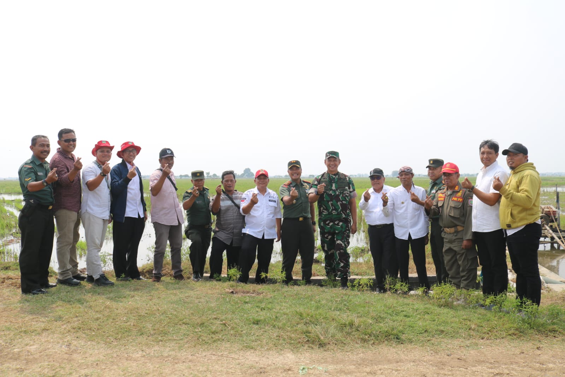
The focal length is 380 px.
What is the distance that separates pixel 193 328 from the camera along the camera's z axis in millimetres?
3623

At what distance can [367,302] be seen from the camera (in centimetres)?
428

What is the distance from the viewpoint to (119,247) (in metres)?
5.19

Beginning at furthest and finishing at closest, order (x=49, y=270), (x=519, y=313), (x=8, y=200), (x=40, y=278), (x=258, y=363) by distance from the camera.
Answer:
(x=8, y=200) → (x=49, y=270) → (x=40, y=278) → (x=519, y=313) → (x=258, y=363)

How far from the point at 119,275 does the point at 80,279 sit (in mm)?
525

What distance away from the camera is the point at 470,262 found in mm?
4590

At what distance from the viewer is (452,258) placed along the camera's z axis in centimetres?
477

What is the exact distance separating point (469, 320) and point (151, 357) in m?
3.00

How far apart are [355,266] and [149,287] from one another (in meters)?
3.92

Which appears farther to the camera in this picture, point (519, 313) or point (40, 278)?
point (40, 278)

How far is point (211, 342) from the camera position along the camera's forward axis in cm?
339

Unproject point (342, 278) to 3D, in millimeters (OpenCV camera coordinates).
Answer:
(840, 1262, 5367)

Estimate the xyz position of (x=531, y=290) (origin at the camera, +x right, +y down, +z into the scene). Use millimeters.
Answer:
(2543, 1043, 3914)

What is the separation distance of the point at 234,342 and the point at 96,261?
2.51 metres

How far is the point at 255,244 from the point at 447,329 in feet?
8.92

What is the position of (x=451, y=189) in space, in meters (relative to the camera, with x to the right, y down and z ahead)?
(2.10, 0.01, 4.76)

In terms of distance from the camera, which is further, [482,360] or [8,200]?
[8,200]

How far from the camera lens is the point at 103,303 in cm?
409

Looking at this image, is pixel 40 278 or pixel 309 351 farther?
pixel 40 278

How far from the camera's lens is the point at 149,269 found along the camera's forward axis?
22.7ft

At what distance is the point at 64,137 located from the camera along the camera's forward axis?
473 cm

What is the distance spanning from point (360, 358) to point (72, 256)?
161 inches

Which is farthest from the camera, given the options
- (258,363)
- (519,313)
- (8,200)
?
(8,200)
